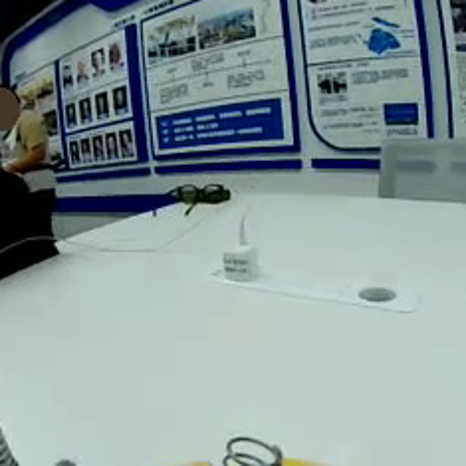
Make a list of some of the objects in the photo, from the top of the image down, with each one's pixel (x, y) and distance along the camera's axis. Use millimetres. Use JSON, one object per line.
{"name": "black eyeglasses", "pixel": [191, 195], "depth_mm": 1118}
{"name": "white power adapter", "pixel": [240, 262], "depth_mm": 498}

